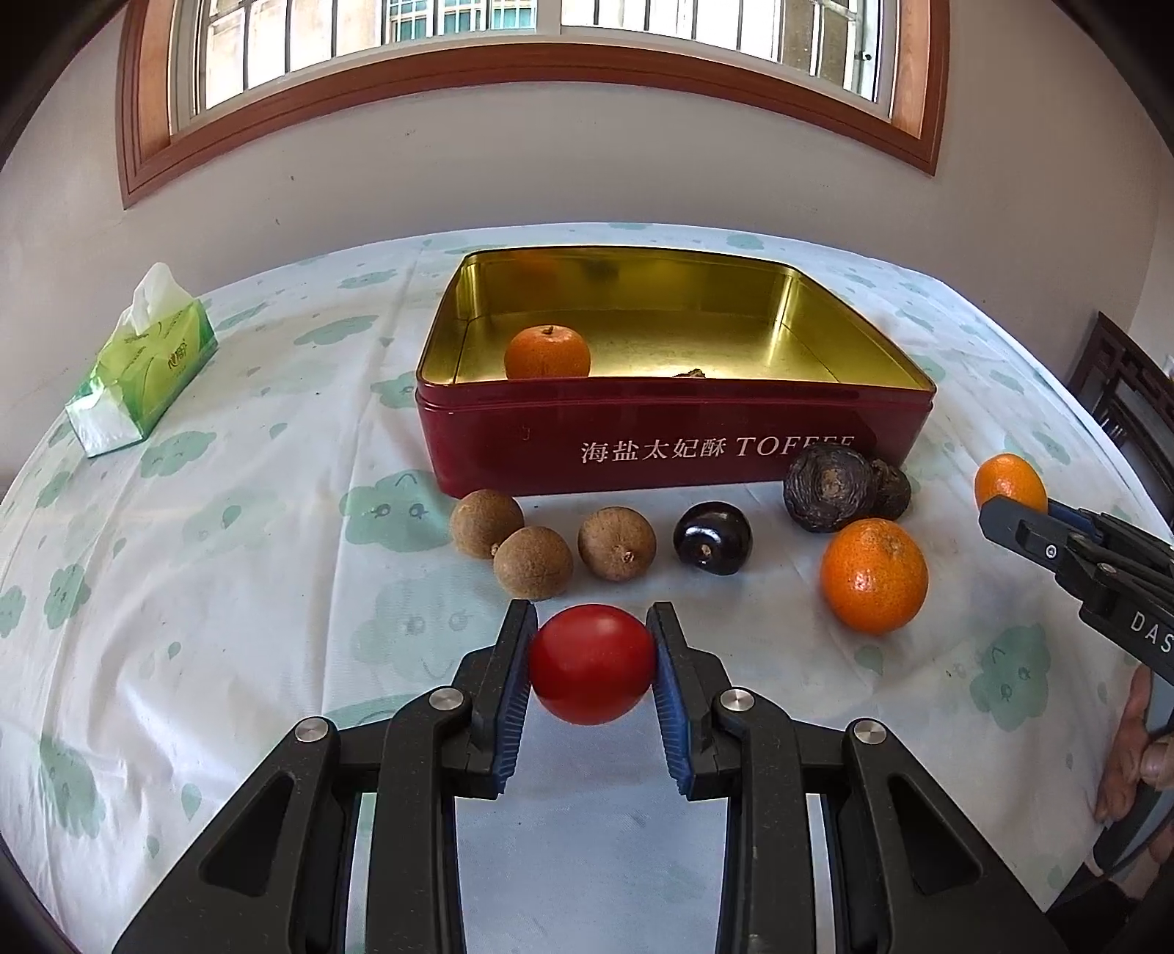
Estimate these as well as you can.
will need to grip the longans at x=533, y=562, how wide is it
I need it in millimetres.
My estimate is 25 millimeters.
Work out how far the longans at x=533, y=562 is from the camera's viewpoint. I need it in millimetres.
I'd estimate 135 millimeters.
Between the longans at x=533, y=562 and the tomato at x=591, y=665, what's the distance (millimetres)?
Best guess: 46 millimeters.
